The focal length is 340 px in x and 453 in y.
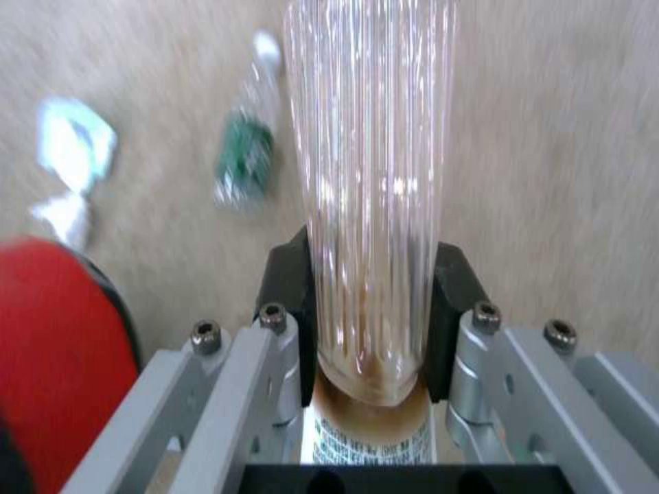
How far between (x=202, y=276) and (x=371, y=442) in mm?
321

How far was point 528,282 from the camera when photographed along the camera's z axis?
0.353m

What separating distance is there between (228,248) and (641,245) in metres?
0.432

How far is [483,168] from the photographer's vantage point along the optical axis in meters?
0.359

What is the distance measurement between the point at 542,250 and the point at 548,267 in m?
0.015

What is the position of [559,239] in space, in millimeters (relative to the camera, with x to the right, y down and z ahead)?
(240, -8, 348)

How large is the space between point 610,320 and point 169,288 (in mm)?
471

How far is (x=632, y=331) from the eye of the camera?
12.97 inches

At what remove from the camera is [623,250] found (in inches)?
13.34

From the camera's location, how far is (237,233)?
15.07 inches

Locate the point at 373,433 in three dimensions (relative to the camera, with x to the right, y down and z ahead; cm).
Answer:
(1.3, 4.1, 9.8)

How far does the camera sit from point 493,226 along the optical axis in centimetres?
35.5

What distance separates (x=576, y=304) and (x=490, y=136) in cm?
16.0

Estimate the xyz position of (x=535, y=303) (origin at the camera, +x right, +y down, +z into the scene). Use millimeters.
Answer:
(217, 43, 351)

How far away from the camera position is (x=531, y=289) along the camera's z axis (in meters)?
0.353

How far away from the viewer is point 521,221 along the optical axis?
1.149 ft

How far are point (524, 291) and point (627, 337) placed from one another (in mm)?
96

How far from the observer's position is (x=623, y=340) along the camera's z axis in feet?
1.082
